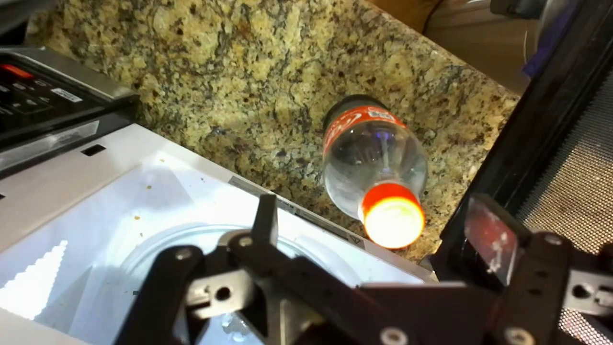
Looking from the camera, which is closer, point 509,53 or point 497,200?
point 497,200

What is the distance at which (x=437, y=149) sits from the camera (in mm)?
387

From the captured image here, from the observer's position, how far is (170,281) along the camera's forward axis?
0.095 meters

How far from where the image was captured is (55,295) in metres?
0.271

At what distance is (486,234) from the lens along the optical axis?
0.475 feet

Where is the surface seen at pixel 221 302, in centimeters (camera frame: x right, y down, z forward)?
(-2.9, 4.2, 11.4)

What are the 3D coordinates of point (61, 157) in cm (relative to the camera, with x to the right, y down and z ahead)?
(-19.0, -1.2, 26.9)

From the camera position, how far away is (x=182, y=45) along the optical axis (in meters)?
0.366

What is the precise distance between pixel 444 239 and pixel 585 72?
0.657 feet

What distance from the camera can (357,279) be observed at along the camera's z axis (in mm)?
367

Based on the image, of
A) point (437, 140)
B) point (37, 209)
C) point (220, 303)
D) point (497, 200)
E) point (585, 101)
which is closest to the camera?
point (220, 303)

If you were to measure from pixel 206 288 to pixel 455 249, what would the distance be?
0.317 meters

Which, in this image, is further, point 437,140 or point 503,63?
point 503,63

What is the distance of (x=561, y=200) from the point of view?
0.397 m

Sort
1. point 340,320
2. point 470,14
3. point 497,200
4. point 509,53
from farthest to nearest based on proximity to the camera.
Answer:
1. point 470,14
2. point 509,53
3. point 497,200
4. point 340,320

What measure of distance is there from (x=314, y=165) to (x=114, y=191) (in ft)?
0.656

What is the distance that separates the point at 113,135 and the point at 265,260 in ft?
0.957

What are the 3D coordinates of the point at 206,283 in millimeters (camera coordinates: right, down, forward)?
(-32, 34, 109)

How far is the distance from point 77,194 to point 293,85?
220 mm

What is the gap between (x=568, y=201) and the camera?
1.304 feet

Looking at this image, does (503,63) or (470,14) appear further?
(470,14)

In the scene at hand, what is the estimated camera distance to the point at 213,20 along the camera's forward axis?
354 millimetres
